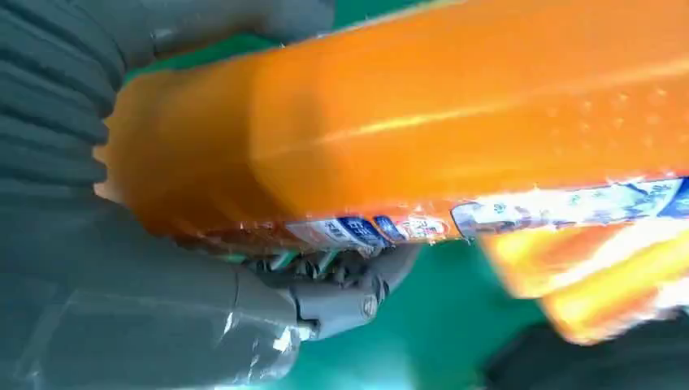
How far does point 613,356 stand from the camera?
14.98 inches

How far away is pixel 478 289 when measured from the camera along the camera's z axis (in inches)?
14.27

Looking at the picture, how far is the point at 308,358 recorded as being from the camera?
40.0 centimetres

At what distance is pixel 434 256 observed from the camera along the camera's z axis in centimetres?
30.5

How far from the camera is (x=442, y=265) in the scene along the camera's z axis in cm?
31.7
